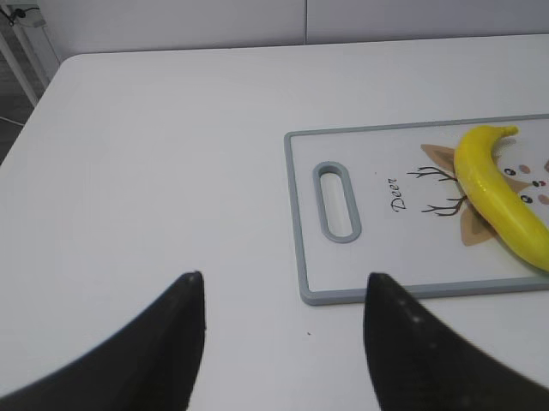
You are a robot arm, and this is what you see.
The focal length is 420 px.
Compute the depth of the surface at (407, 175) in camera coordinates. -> 47.0 cm
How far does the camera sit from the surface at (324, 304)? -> 37.8 cm
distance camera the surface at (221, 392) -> 33.0 cm
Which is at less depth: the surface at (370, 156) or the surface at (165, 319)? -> the surface at (165, 319)
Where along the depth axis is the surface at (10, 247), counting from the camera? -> 42.9 cm
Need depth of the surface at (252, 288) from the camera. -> 38.9 cm
